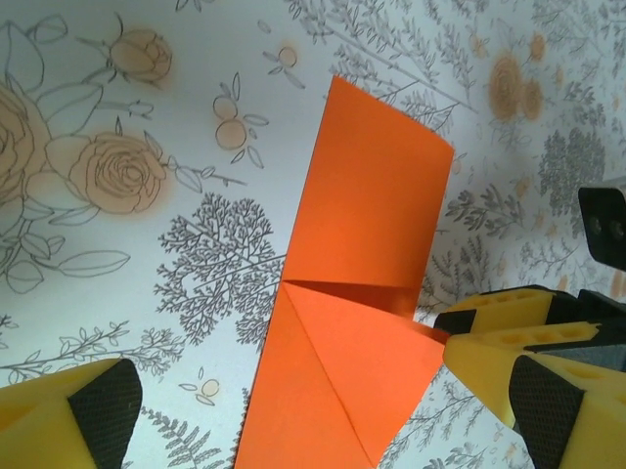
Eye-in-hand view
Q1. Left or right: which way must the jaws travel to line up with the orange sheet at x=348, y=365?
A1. Easy: right.

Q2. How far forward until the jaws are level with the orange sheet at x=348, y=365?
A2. Approximately 3.0 inches.

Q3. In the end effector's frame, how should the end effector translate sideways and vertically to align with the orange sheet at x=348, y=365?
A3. Shift 0.6 inches right and 2.9 inches down.

